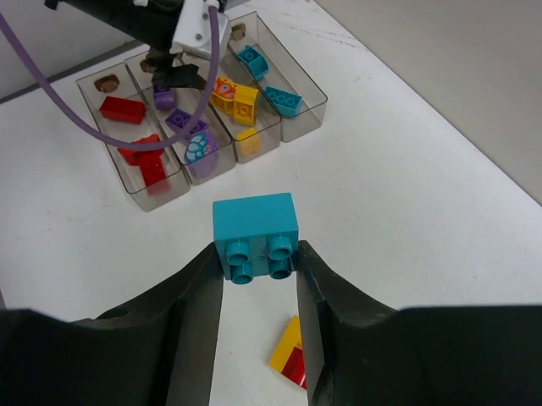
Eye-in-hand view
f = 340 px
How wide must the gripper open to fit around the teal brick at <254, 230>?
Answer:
I'd put it at 1.2 inches.
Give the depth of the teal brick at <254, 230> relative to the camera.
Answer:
About 4.9 inches from the camera.
